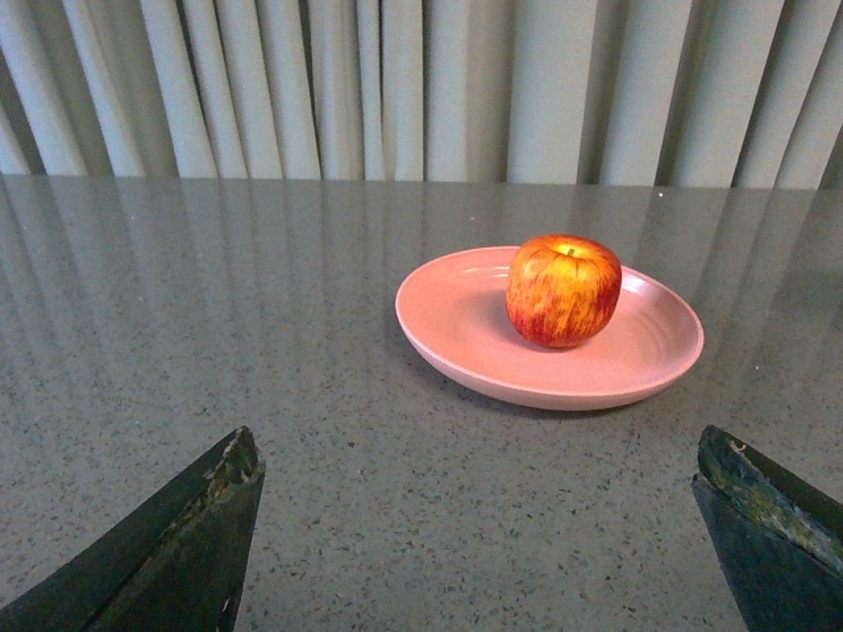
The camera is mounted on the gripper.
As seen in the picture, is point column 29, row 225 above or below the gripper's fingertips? Above
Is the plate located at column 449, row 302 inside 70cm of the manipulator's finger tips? Yes
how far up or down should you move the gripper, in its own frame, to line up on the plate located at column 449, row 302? Down 10.9cm
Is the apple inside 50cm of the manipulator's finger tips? Yes
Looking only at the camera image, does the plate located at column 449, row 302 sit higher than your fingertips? Yes
